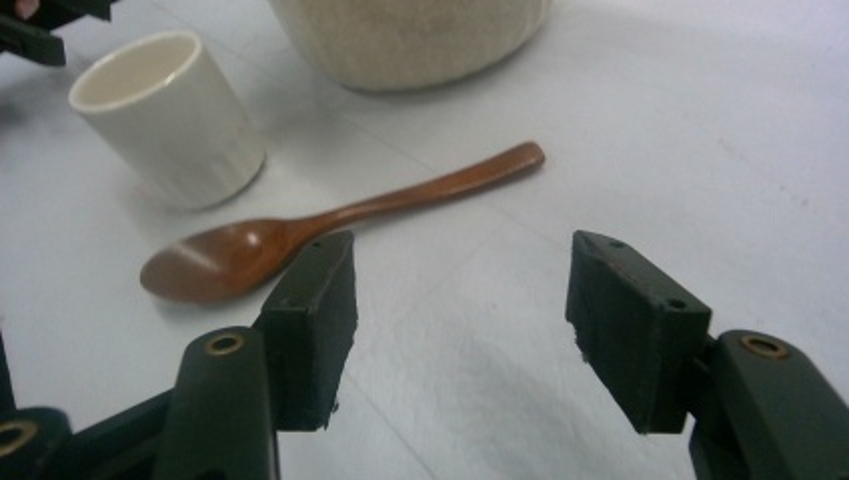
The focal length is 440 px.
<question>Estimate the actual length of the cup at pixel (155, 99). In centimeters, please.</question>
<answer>Approximately 8.7 centimeters.</answer>
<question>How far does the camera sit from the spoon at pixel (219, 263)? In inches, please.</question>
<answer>About 7.6 inches from the camera.</answer>
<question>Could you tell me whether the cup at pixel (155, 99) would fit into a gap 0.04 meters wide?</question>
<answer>no</answer>
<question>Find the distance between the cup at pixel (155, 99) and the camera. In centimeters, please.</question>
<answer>It's about 18.1 centimeters away.</answer>
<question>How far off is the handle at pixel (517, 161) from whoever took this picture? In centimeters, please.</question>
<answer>Roughly 20.0 centimeters from the viewpoint.</answer>
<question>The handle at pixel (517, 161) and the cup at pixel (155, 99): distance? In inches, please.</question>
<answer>Somewhere around 6.2 inches.</answer>
